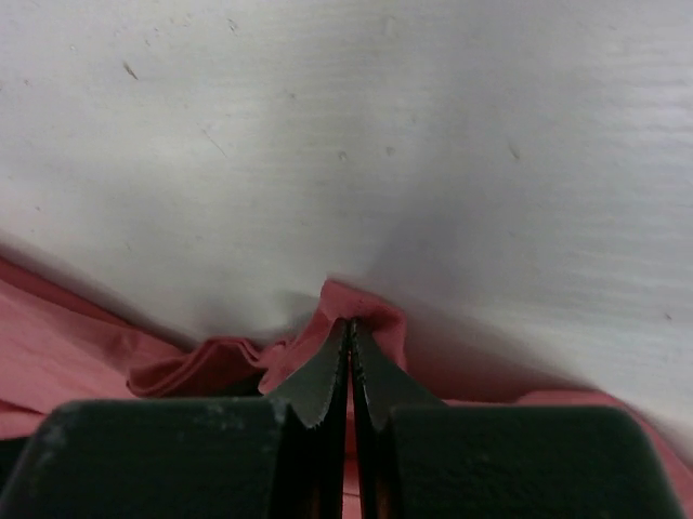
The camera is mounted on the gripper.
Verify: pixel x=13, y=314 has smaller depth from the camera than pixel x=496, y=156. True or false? false
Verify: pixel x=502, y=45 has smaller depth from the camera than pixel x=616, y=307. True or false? true
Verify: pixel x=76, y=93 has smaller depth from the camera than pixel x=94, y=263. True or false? true
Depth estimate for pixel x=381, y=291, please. 14.6 centimetres
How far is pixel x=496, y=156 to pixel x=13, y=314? 28.8 centimetres
